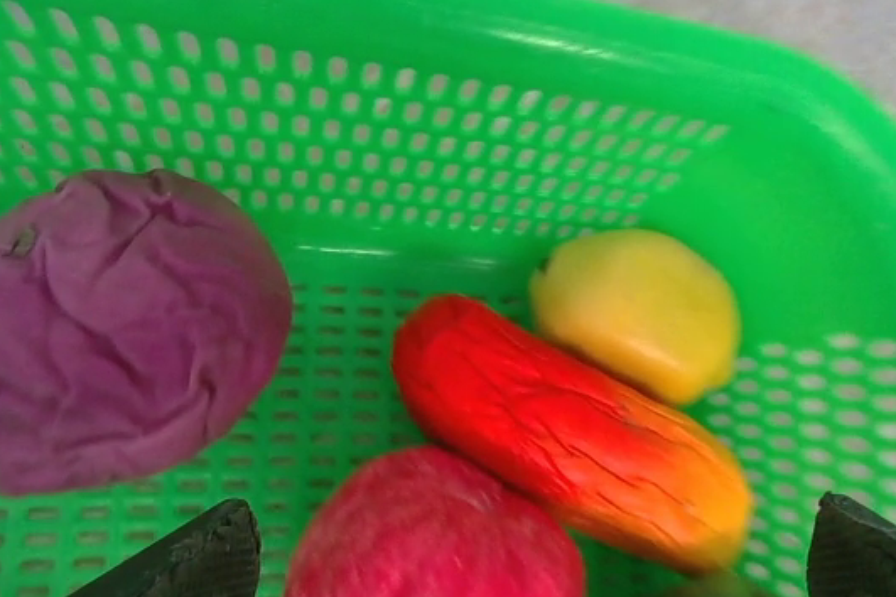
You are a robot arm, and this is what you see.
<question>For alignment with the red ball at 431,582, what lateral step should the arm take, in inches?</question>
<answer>Should be 0.8 inches left.</answer>
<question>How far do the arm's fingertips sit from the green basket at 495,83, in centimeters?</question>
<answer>Close to 9.8 centimeters.</answer>
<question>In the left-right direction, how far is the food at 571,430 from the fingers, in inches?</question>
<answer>Roughly 0.4 inches right.</answer>
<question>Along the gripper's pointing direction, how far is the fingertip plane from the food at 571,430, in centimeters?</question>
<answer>I'd say 7.3 centimeters.</answer>
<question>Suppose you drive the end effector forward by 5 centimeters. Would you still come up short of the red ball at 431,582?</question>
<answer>no</answer>
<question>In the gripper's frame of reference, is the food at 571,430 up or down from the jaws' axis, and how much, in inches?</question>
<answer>Move 1.5 inches down.</answer>
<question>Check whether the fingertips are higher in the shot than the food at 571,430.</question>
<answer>No.</answer>
